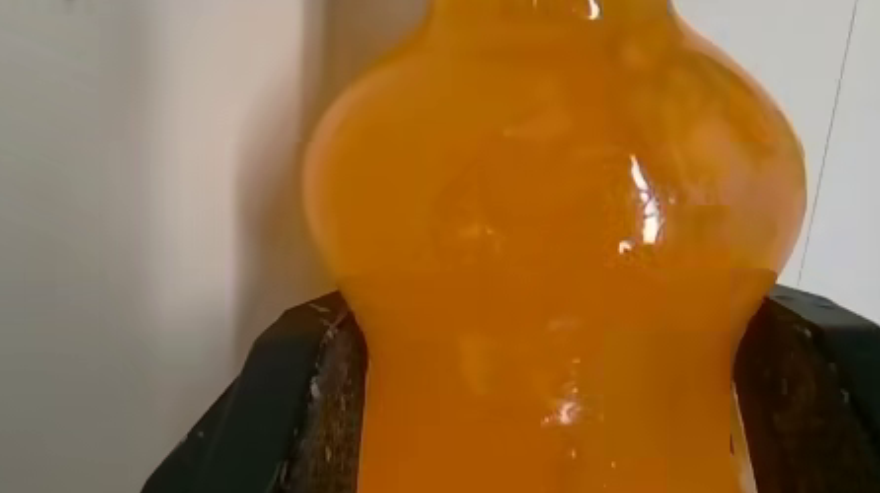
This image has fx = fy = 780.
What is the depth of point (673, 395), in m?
0.086
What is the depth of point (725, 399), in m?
0.091
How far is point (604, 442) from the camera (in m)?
0.086
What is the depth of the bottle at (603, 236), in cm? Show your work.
True span ≈ 5.5 cm
Edge pixels: (314, 236), (798, 236)
Span in the image = 798 − 314 = 484 px
Depth = focal length × true span / span in the image = 780 × 5.5 / 484 = 8.9 cm
